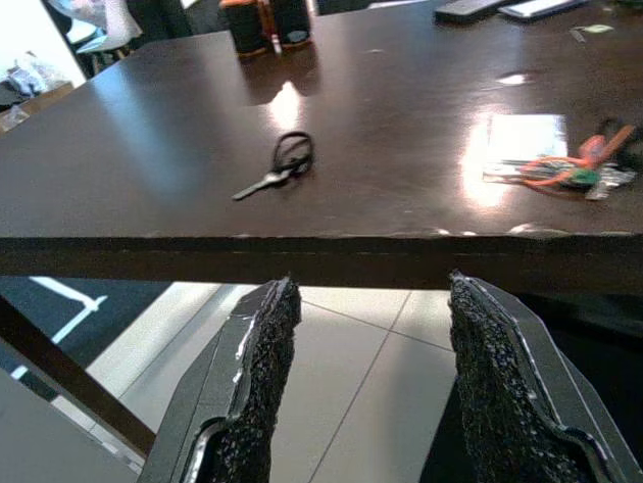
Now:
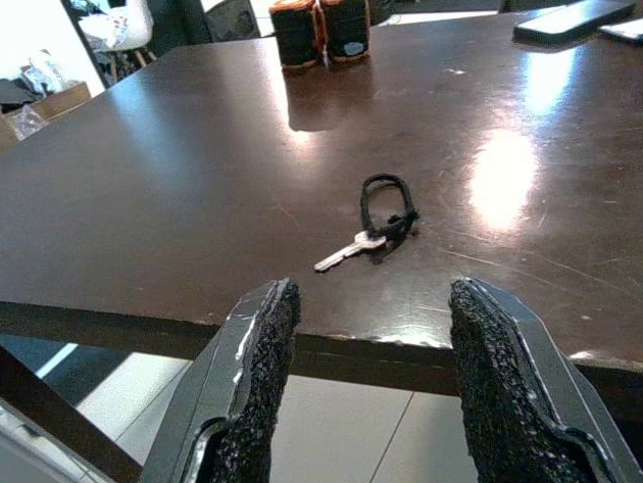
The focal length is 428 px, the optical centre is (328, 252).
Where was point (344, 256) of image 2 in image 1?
[258, 188]
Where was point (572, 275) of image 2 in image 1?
[409, 185]
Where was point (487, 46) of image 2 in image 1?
[409, 28]
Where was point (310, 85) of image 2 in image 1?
[263, 70]
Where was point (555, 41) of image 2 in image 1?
[464, 21]
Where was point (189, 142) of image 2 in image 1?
[153, 120]
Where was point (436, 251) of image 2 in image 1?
[323, 179]
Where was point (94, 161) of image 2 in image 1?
[75, 140]
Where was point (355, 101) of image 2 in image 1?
[292, 80]
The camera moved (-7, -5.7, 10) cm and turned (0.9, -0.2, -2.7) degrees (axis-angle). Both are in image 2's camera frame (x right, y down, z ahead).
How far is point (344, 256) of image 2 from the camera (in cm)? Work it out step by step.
Match in image 1: (258, 188)
Lens distortion: small
Corrected for the turn = (258, 188) rotated by (-0.9, 0.2, 2.7) degrees = (263, 192)
Disparity in x = 263 - 344 = -81 px
Pixels from centre = 263 - 328 = -65 px
Depth = (focal length · move right - pixels from centre · move ahead) / disparity = (428 · (-7) - (-65) · 10) / (-81) = (-2996 - (-650)) / (-81) = -2346 / (-81) = 29.0 cm
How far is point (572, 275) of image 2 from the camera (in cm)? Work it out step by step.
Match in image 1: (409, 185)
Lens distortion: small
Corrected for the turn = (409, 185) rotated by (-0.9, 0.2, 2.7) degrees = (413, 196)
Disparity in x = 413 - 572 = -159 px
Pixels from centre = 413 - 328 = 85 px
Depth = (focal length · move right - pixels from centre · move ahead) / disparity = (428 · (-7) - 85 · 10) / (-159) = (-2996 - 850) / (-159) = -3846 / (-159) = 24.2 cm
